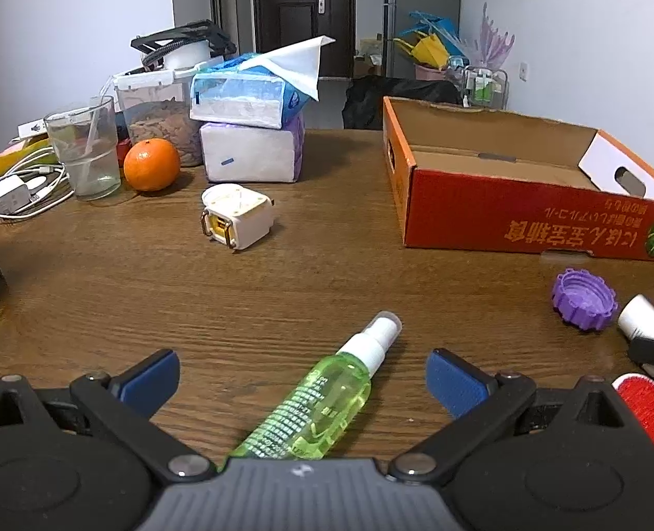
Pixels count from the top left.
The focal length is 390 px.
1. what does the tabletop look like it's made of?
wood, or something wood-look
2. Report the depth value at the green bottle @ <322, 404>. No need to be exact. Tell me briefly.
Roughly 17 cm.
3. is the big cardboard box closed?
no, its top is open.
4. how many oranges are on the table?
just one
